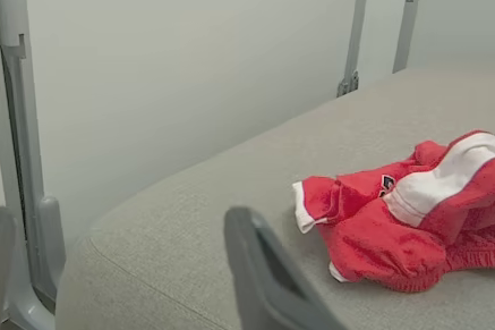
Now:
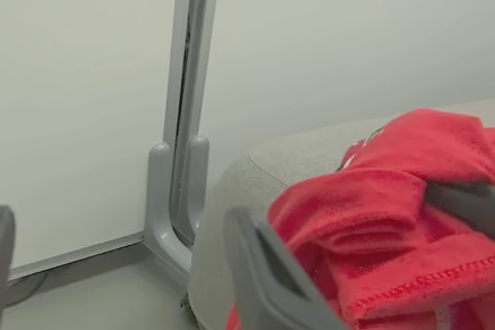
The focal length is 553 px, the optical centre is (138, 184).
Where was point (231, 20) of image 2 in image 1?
[52, 77]
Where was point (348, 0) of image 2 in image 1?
[168, 30]
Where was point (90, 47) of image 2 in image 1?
out of view
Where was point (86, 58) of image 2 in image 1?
out of view
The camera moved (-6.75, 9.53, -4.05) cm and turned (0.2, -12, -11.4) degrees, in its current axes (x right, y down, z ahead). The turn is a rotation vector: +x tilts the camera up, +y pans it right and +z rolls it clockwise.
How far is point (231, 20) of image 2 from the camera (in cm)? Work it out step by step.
In image 1: (52, 77)
Lens distortion: small
With the camera's turn undone = (52, 77) rotated by (-0.2, 12, 11.4) degrees = (190, 76)
Shift in y = 76 - 20 = 56 px
Pixels from centre = 76 - 184 = -108 px
Depth = (focal length * move down - pixels from centre * move ahead) / shift = (553 * 9.53 - (-108) * (-4.05)) / 56 = (5270.09 - 437.4) / 56 = 4832.69 / 56 = 86.3 cm
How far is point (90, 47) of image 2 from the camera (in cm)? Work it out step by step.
In image 1: out of view, so can't triangulate
Estimated depth ~ 75.7 cm
